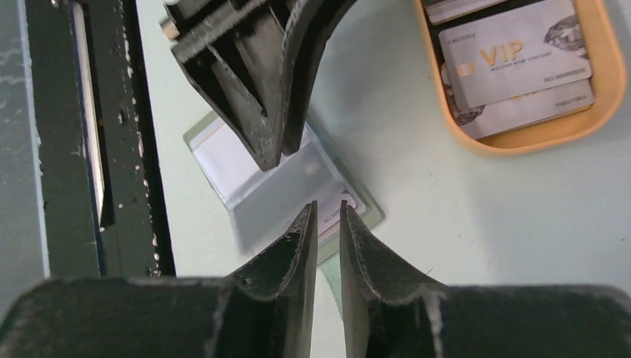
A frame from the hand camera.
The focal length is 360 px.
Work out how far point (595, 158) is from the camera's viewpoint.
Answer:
23.0 centimetres.
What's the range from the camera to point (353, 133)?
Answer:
28.0 centimetres.
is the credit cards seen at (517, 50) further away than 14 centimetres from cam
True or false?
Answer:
True.
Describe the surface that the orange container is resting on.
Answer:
It is resting on a smooth, pale, whitish surface.
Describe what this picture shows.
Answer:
A robot gripper is over a pale surface with a card in a greenish-grey tray or holder, an orange container of cards at the upper right, and a second dark gripper-like part reaching in from the top.
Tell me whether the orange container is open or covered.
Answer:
The orange container is open at the top, with its contents showing.
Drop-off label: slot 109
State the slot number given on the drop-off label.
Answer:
The drop-off label gives slot 109.
